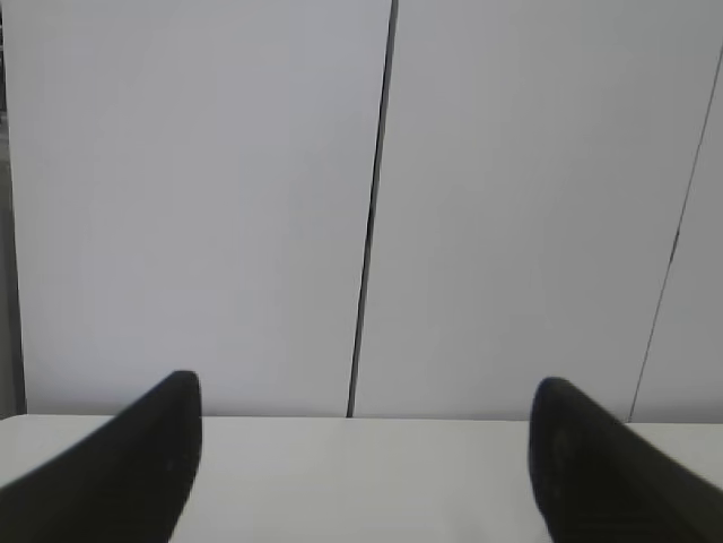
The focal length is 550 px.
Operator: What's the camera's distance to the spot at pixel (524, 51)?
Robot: 0.572 m.
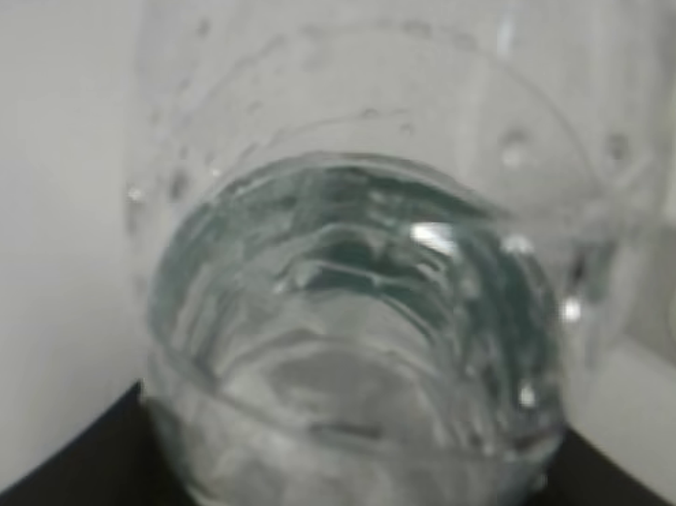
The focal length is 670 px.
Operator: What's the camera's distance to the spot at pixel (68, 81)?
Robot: 0.275 m.
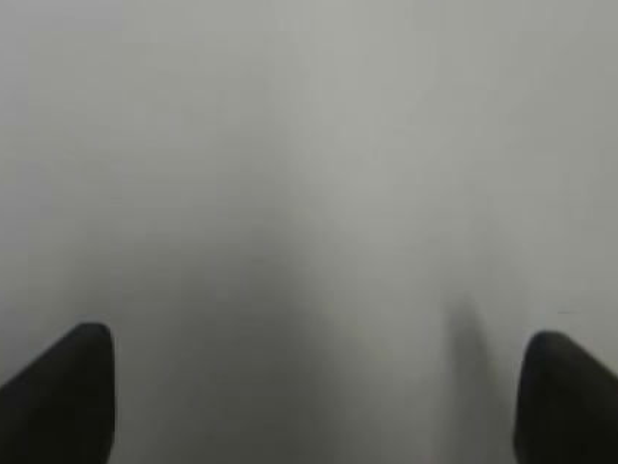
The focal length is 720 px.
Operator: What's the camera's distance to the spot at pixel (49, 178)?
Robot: 0.180 m.
